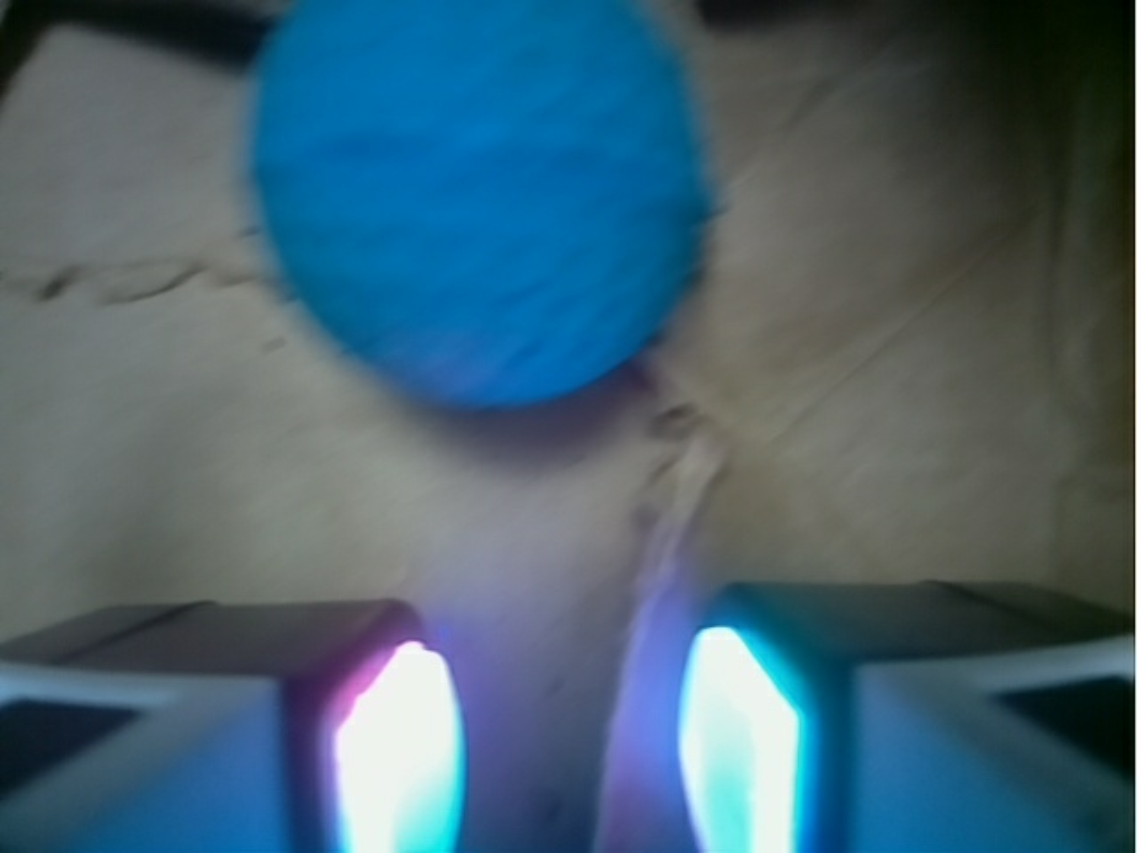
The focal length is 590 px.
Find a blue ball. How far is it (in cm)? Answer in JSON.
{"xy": [478, 185], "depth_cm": 3.6}
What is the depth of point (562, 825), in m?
0.068
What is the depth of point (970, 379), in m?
0.069
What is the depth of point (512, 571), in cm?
6.9
